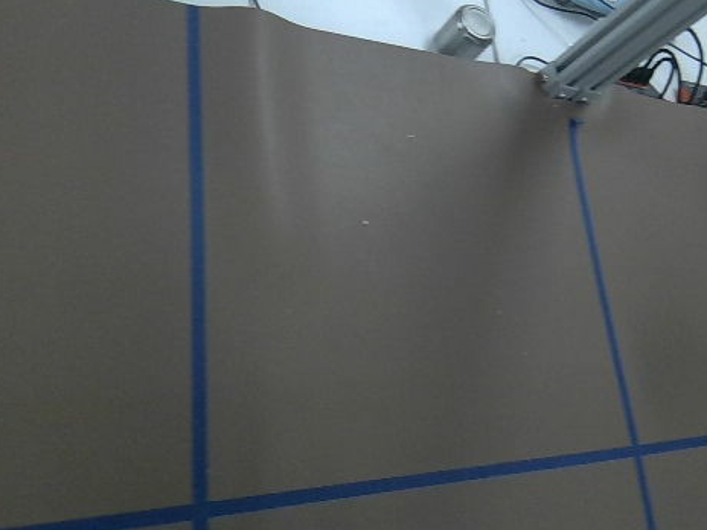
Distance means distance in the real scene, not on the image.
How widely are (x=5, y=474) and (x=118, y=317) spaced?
11.6cm

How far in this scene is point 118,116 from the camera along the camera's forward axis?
0.544 metres

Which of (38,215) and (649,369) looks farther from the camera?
(649,369)

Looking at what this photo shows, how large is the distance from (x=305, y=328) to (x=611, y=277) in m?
0.336

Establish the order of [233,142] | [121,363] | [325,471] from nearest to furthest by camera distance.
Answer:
1. [121,363]
2. [325,471]
3. [233,142]

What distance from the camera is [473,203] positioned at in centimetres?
65.7

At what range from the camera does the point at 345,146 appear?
0.618m

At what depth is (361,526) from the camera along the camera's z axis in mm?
519

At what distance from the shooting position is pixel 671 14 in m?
0.630

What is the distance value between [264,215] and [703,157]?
0.562 metres

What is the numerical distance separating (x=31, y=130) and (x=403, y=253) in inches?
11.70

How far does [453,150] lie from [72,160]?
332 mm

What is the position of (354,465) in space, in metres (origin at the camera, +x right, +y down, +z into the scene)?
(0.001, 0.149, 0.531)

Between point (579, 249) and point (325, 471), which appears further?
point (579, 249)

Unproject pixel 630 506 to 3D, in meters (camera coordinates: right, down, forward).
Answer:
(0.248, 0.217, 0.621)

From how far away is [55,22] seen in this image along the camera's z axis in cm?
54.8

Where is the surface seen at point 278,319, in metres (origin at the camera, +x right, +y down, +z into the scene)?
(-0.057, 0.041, 0.544)

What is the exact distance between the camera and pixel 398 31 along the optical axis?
832mm

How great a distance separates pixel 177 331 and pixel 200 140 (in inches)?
6.06

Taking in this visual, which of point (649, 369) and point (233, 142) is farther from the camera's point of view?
point (649, 369)

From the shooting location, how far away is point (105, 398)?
47.8cm

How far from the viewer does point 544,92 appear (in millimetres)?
743

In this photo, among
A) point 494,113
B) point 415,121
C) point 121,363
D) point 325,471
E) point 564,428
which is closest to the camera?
point 121,363
